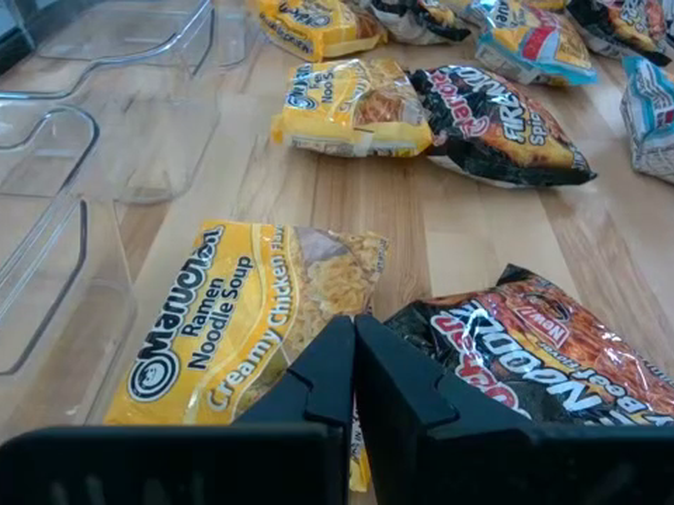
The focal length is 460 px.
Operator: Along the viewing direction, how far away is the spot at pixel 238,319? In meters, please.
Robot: I'd say 0.208 meters.
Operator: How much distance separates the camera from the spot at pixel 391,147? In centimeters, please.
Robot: That's 33.0 centimeters.
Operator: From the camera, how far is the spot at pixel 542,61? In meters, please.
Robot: Roughly 0.443 meters from the viewpoint.
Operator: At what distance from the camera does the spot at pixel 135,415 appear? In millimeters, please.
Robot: 177 millimeters from the camera.
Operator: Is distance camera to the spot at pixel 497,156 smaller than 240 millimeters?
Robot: No.
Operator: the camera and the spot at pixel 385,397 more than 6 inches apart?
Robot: No.
